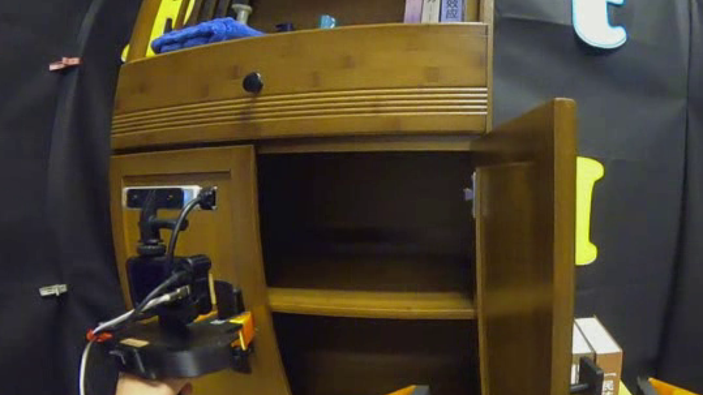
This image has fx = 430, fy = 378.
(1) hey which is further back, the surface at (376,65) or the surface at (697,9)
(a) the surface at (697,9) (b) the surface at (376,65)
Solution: a
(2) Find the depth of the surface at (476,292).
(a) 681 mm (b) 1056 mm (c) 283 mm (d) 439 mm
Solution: d
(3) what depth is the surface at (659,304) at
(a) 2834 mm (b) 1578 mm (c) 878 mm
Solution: c
